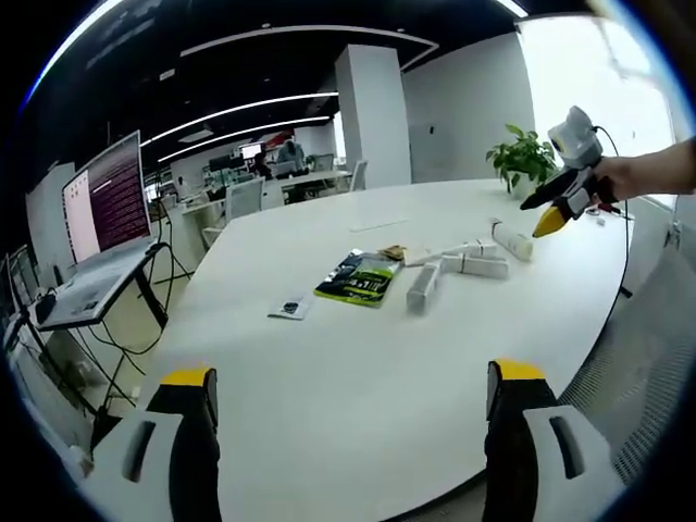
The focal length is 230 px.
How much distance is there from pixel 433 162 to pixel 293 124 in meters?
4.02

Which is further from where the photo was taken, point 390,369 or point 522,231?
point 522,231

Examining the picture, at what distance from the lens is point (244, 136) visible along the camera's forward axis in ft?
16.58

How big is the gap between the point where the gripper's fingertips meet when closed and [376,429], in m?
0.11

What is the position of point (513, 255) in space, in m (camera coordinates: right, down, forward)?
(0.343, -0.013, 0.401)

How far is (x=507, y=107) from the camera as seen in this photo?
1.83 m

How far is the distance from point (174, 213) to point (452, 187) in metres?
2.72

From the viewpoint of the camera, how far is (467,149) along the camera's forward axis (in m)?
2.73

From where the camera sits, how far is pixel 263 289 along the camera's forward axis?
0.40 metres

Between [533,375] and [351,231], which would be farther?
[351,231]

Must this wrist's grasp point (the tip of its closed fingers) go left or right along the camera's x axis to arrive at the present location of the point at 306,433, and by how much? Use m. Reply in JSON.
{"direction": "left", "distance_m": 0.040}

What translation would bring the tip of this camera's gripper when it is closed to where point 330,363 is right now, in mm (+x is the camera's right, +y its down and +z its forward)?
(-23, 67, 119)

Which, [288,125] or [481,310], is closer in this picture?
[481,310]

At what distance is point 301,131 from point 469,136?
439.1cm

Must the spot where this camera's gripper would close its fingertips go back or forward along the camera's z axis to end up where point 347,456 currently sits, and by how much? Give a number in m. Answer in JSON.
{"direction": "forward", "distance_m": 0.018}

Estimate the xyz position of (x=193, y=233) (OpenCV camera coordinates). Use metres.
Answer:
(-1.833, -0.320, 2.186)

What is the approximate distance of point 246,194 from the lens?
1663 mm

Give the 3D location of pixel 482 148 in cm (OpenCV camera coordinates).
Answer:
(175.0, -151.3, 246.9)

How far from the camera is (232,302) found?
1.233 feet

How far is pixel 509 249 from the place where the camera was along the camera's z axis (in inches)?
16.16

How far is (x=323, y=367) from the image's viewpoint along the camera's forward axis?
239 millimetres

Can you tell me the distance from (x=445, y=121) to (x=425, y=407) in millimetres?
3832

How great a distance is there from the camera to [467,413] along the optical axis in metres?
0.16

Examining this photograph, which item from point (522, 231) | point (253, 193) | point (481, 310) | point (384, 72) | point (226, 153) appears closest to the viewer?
point (481, 310)

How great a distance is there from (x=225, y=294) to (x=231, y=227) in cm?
58.6

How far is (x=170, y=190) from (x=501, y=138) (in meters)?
6.72

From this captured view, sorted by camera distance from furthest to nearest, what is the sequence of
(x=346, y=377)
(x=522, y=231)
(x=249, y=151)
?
1. (x=249, y=151)
2. (x=522, y=231)
3. (x=346, y=377)
